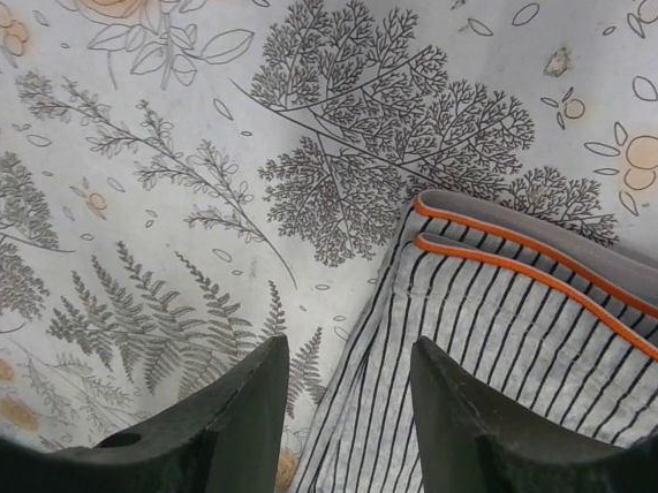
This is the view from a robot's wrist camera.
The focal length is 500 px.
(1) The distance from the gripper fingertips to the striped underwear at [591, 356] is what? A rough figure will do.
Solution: 8 cm in a straight line.
